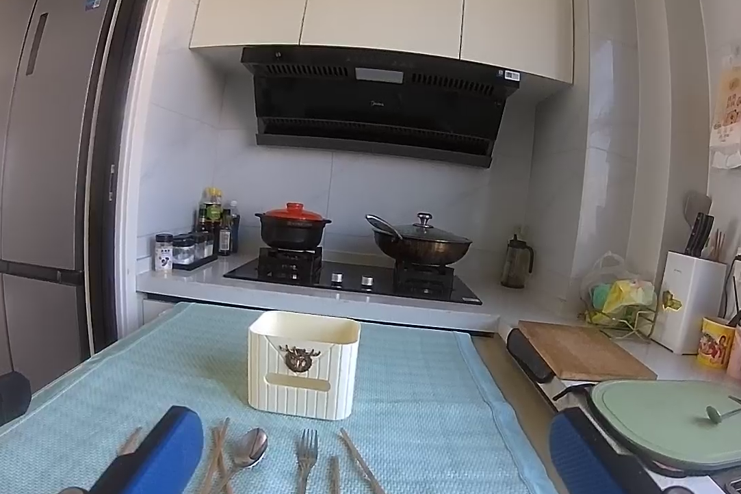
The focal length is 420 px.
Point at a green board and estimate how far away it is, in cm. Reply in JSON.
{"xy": [664, 420], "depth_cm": 48.7}
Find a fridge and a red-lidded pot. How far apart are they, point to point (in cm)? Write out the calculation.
Fridge: at (29, 334), depth ≈ 106.2 cm
Red-lidded pot: at (284, 228), depth ≈ 128.7 cm
Gap in the image plane ≈ 95.0 cm
Depth gap = 128.7 - 106.2 = 22.5 cm
Distance = sqrt(gap in the image plane^2 + depth gap^2) = sqrt(95.0^2 + 22.5^2) = 97.6 cm
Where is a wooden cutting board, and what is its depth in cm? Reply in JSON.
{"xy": [577, 352], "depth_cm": 75.9}
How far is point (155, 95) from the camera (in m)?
1.01
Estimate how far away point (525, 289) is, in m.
1.48
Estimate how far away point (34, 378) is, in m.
1.09
